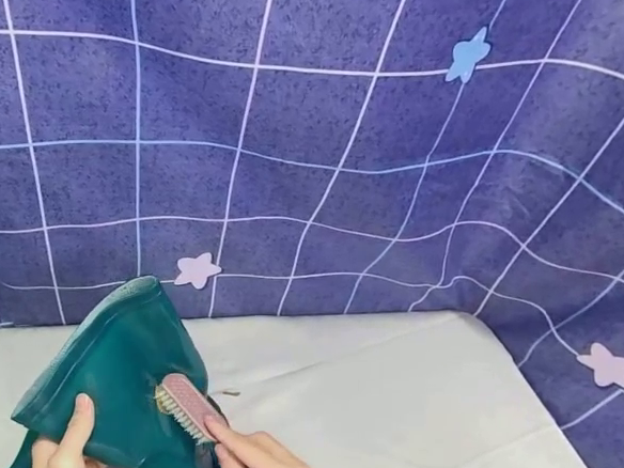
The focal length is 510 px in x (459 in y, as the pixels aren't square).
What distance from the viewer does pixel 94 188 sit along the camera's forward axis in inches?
20.27

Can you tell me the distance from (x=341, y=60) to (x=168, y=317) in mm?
289

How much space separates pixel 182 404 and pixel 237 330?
0.282 metres

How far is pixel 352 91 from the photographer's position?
47.7 cm

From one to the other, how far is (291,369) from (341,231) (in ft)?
0.715

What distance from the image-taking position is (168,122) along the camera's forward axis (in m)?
0.494

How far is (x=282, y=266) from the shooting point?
68.3cm

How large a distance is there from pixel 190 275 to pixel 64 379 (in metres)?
0.293

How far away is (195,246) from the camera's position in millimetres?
621

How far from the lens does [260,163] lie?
1.824 feet

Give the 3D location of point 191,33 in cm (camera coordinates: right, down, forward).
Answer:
(-9.6, -17.8, 41.0)

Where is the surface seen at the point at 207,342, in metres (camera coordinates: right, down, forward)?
(-0.143, 0.168, 0.688)

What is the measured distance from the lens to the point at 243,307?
0.727m

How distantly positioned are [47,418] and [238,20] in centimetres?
37.7

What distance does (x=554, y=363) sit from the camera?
28.95 inches

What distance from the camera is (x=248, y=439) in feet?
1.406

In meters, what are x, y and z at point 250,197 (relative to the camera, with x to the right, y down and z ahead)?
(-0.071, -0.047, 0.590)
